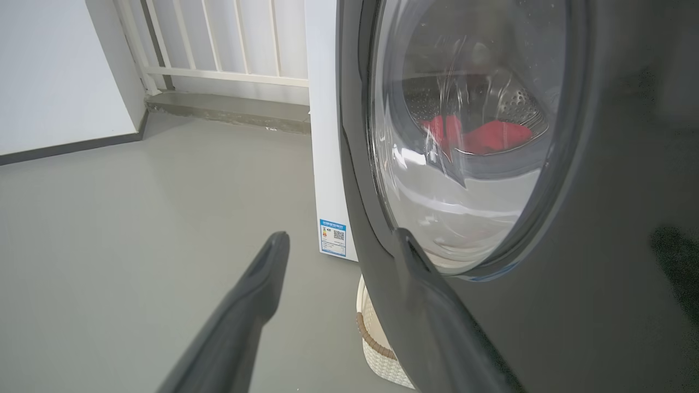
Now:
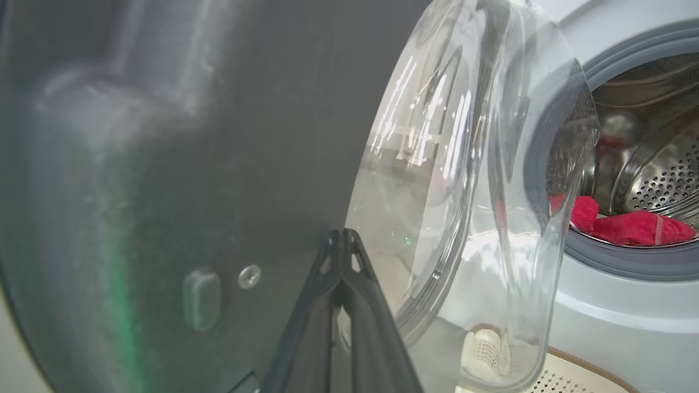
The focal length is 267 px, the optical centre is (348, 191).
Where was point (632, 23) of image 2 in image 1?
out of view
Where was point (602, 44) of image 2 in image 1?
out of view
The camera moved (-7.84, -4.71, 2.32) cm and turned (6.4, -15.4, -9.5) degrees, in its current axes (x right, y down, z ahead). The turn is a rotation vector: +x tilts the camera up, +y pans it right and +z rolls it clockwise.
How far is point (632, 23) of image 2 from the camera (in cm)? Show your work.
In image 1: out of view, so can't triangulate
Depth by eye ≈ 26.8 cm
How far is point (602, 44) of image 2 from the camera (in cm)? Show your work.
In image 1: out of view, so can't triangulate
Depth by eye ≈ 28.8 cm
